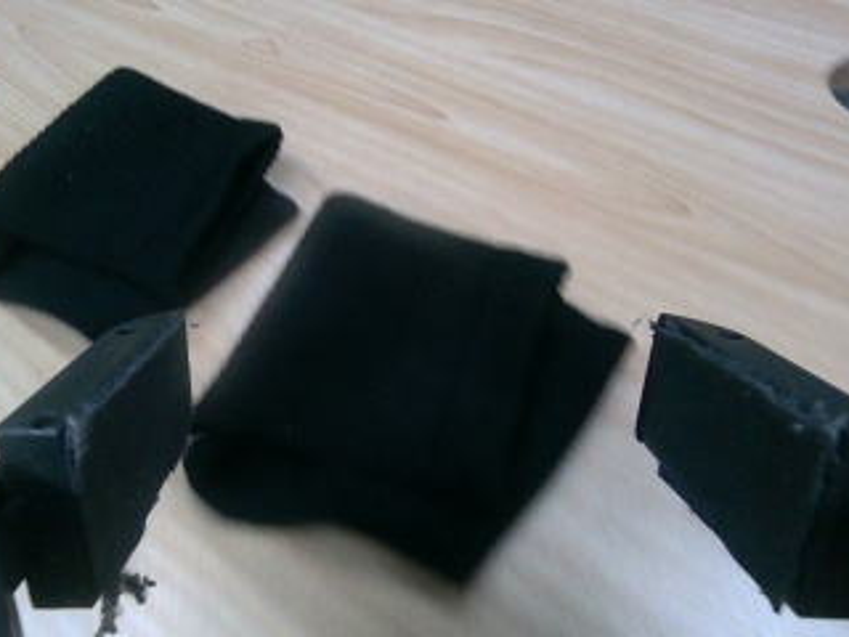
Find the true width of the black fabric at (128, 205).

~3.7 inches

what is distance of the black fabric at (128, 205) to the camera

~7.6 inches

